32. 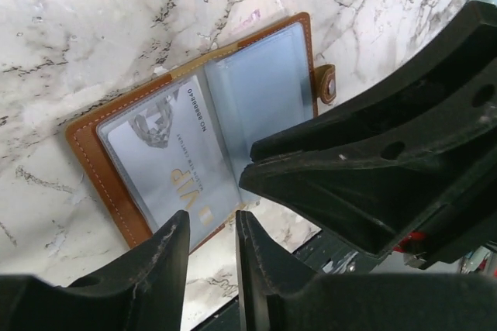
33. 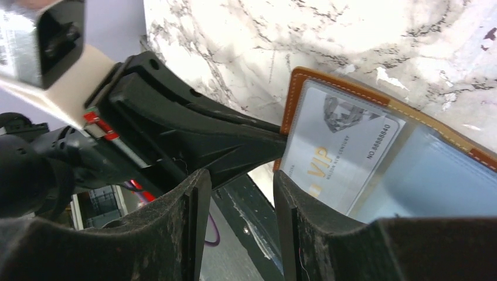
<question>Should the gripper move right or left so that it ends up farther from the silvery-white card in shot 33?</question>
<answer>left</answer>
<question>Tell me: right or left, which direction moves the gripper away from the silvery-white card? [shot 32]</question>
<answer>right</answer>
